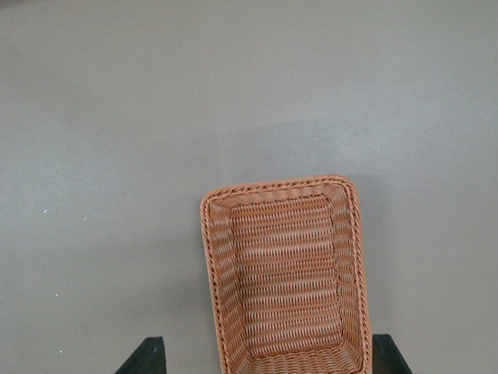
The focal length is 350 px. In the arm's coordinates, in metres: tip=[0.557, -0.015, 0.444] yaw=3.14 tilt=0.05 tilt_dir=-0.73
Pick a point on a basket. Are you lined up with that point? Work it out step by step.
Basket: at (283, 239)
Going straight down, the gripper lands at: (292, 226)
Offset right in the image ≈ -0.017 m
Offset up in the image ≈ -0.021 m
Image right, in the arm's axes = (cos(yaw), sin(yaw)) = (cos(3.14), sin(3.14)) = (-1.000, 0.002)
Image up, in the arm's axes = (-sin(yaw), cos(yaw)) = (-0.002, -1.000)
Move = offset right · image right + offset up · image up = -0.017 · (-1.000, 0.002) + (-0.021) · (-0.002, -1.000) = (0.017, 0.021) m
New position = tip + move = (0.557, -0.015) + (0.017, 0.021) = (0.574, 0.006) m
Distance to move = √(0.017² + 0.021²) = 0.027 m
Lined up (within 0.02 m)? 0.027 ≥ 0.02, so no
